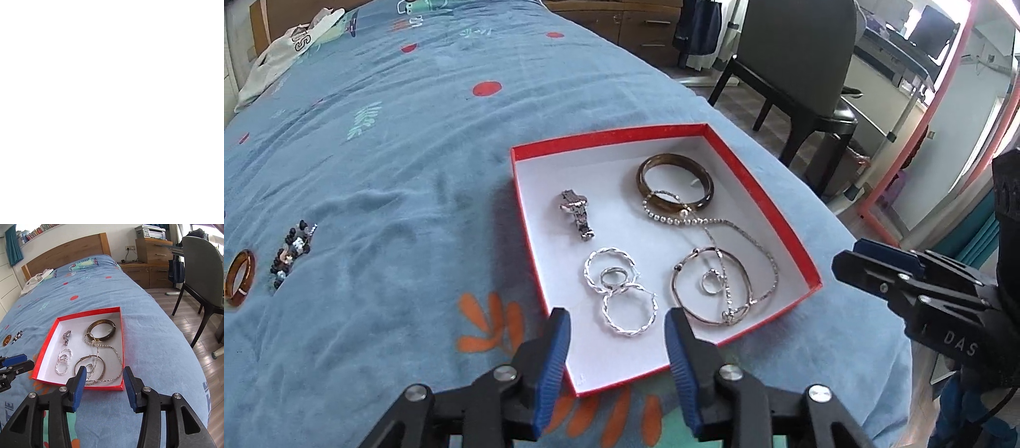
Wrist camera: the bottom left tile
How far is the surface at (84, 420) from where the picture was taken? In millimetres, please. Somewhere near 137 millimetres.
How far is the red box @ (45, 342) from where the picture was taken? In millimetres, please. Somewhere near 247 millimetres.
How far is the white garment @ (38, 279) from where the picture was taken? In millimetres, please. Somewhere near 1058 millimetres.
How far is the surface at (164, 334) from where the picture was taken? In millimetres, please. Somewhere near 247 millimetres.
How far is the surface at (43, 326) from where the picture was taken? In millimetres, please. Somewhere near 352 millimetres.
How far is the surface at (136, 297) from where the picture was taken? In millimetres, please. Somewhere near 386 millimetres.
